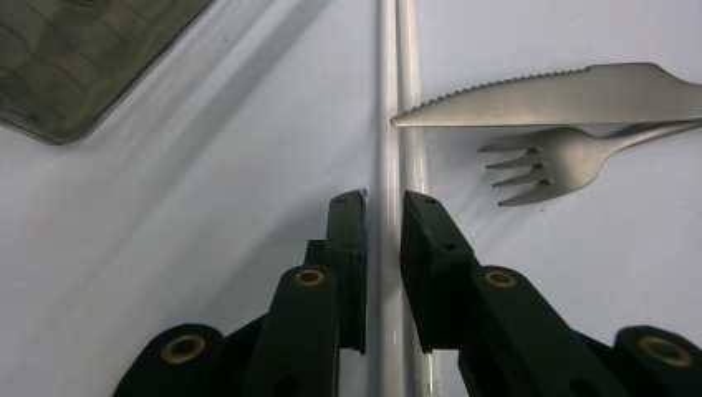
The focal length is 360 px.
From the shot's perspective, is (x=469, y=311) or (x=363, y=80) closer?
(x=469, y=311)

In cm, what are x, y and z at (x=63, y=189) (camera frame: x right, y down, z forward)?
(-9.3, -0.3, 11.6)

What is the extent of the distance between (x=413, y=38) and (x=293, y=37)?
0.044 meters

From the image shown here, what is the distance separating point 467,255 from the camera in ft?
0.233

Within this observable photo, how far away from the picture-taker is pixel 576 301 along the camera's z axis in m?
0.124

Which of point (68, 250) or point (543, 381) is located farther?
point (68, 250)

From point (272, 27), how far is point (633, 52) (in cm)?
13.9

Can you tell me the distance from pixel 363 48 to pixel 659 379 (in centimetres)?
12.0

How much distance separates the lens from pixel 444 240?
0.246 ft

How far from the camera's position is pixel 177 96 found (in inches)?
4.83

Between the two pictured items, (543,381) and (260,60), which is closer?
(543,381)

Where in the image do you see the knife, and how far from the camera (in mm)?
[562, 95], 113 mm

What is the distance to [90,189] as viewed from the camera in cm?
11.6

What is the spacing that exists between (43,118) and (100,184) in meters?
0.025

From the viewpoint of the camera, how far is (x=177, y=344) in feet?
0.190

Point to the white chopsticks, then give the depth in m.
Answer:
(389, 100), 0.129 m

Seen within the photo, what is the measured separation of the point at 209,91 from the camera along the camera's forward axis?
0.124m

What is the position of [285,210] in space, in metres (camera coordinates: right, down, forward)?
(-0.022, 0.004, 0.121)

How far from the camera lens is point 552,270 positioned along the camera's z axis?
12.5 cm
